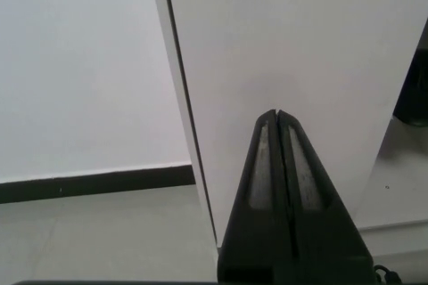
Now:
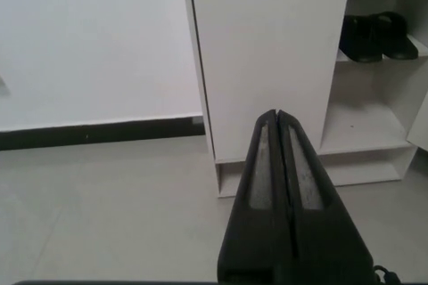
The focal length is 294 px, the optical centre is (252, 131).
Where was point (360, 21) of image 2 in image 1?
hidden
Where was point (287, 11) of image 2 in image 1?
[322, 77]
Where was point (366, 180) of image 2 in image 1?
[403, 250]
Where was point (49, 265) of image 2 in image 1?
out of view
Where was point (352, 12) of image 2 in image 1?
hidden
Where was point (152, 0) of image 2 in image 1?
[131, 34]
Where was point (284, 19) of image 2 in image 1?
[317, 88]
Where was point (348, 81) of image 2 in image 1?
hidden
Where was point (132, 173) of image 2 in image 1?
[114, 239]
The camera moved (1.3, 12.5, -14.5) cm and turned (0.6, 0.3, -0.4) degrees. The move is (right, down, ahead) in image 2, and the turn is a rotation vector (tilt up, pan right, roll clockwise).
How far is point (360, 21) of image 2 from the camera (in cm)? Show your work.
Same point in image 1: hidden, so can't triangulate
Depth ≈ 63.8 cm
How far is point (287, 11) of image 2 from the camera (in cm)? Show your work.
Same point in image 1: (322, 77)
Lens distortion: small
Without the rotation = (322, 77) rotated by (-0.6, -0.3, 0.4) degrees = (321, 81)
Disparity in y = 81 - 11 = 70 px
Pixels from centre = 81 - 131 = -50 px
Depth = (focal length * move down - pixels from centre * move ahead) / disparity = (294 * 12.5 - (-50) * (-14.5)) / 70 = (3675 - 725) / 70 = 2950 / 70 = 42.1 cm
